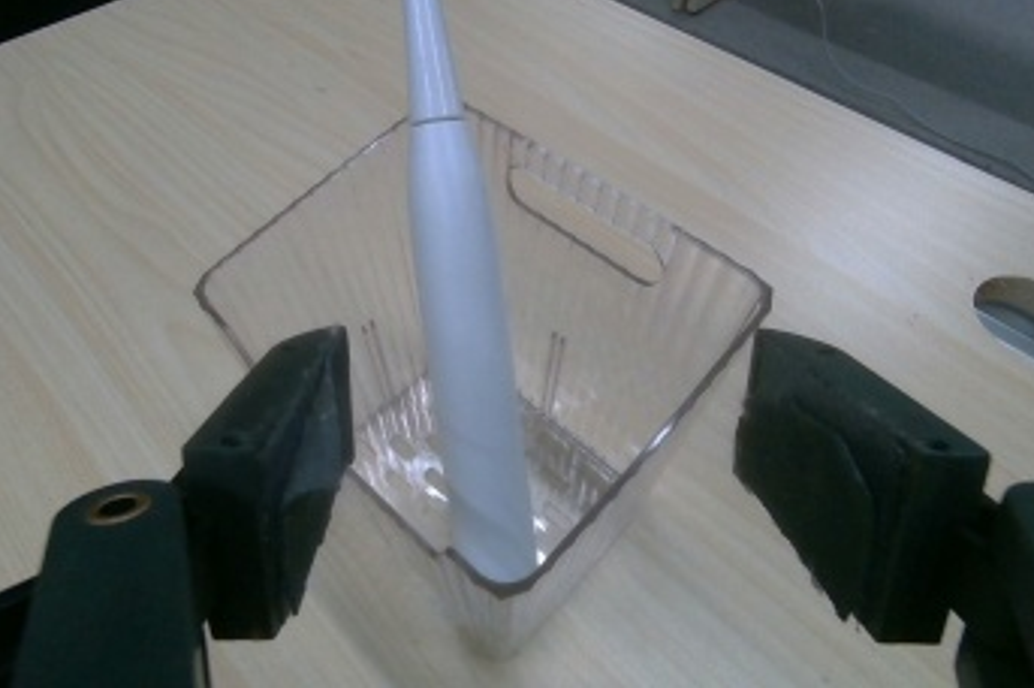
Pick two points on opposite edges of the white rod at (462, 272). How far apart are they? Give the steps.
Real span ≈ 2.2 cm
Edge pixels: (417, 278), (497, 268)
Apparent span = √((497 − 417)² + (278 − 268)²) = 81 px
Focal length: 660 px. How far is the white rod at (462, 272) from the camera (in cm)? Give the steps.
Distance from the camera = focal length × real span ÷ apparent span = 660 × 2.2 ÷ 81 = 17.9 cm
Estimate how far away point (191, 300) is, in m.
0.293
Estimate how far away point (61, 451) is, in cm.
25.0
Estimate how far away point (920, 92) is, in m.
1.359
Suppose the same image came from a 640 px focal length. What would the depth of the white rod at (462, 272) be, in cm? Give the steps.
Distance from the camera = focal length × real span ÷ apparent span = 640 × 2.2 ÷ 81 = 17.4 cm
